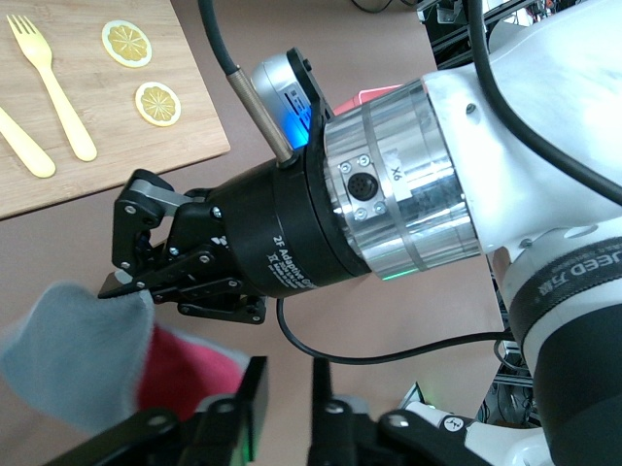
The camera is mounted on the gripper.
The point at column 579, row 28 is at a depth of 16.1 cm.
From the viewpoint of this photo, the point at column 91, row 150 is 40.4 cm away.
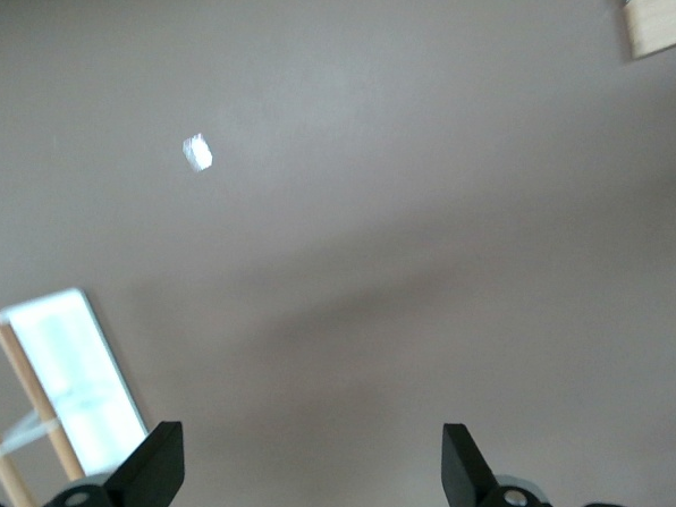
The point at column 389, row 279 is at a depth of 54.8 cm.
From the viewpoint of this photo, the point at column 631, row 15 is 49.3 cm away.
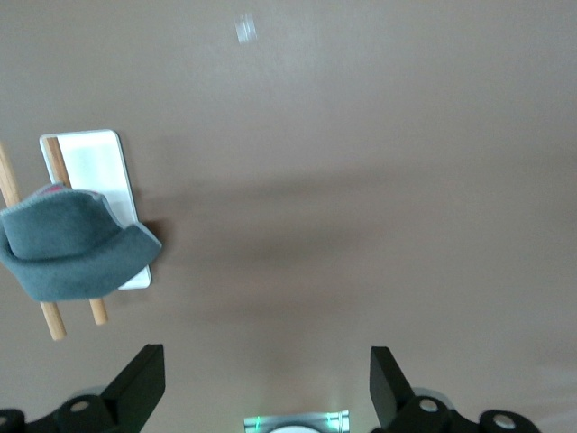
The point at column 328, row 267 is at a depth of 54.9 cm.
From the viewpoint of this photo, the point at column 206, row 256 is 54.2 cm away.
